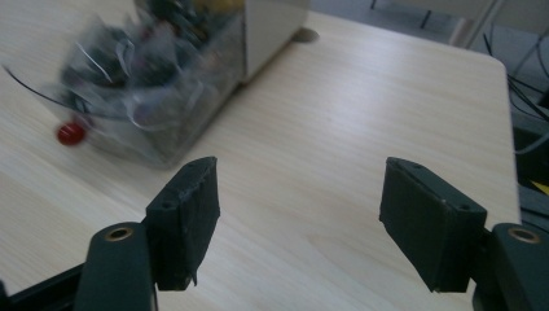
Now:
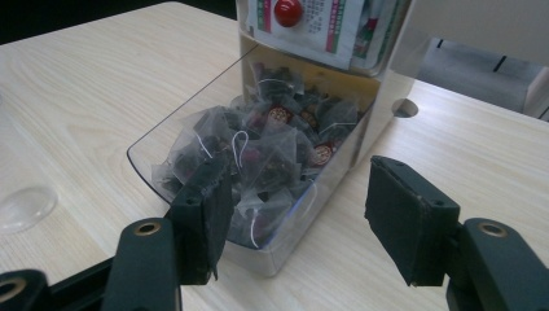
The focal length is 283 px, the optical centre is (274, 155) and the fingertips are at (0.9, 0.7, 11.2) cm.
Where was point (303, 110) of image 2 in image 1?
[194, 26]
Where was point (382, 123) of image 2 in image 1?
[274, 41]
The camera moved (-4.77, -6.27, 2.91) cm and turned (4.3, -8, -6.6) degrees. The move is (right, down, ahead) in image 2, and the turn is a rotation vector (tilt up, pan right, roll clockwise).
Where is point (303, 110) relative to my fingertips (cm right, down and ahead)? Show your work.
In image 1: (194, 26)
Lens distortion: small
Corrected for the turn = (194, 26) rotated by (-4.3, 8, 6.6) degrees = (250, 48)
Disparity in y = 48 - 110 = -62 px
Pixels from centre = 48 - 155 = -107 px
Depth = (focal length * move down - pixels from centre * move ahead) / disparity = (283 * (-6.27) - (-107) * 2.91) / (-62) = (-1774.41 - (-311.37)) / (-62) = -1463.04 / (-62) = 23.6 cm
Right of the camera = (x - centre x) * depth / focal length = (303 - 274) * 23.6 / 283 = 2.4 cm
Down from the camera = (y - centre y) * depth / focal length = (110 - 155) * 23.6 / 283 = -3.8 cm
Offset = (right, down, depth) - fingertips = (2.4, -3.8, 23.6) - (0.9, 0.7, 11.2) = (1.5, -4.5, 12.4) cm
Would the fingertips close on that exact spot? no
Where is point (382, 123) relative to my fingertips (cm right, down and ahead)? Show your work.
In image 1: (274, 41)
Lens distortion: small
Corrected for the turn = (274, 41) rotated by (-4.3, 8, 6.6) degrees = (325, 67)
Disparity in x = 325 - 382 = -57 px
Pixels from centre = 325 - 274 = 51 px
Depth = (focal length * move right - pixels from centre * move ahead) / disparity = (283 * (-4.77) - 51 * 2.91) / (-57) = (-1349.91 - 148.41) / (-57) = -1498.32 / (-57) = 26.3 cm
Right of the camera: about 10.2 cm
Down from the camera: about -3.0 cm
Offset = (right, down, depth) - fingertips = (10.2, -3.0, 26.3) - (0.9, 0.7, 11.2) = (9.3, -3.7, 15.1) cm
Would the fingertips close on that exact spot? no
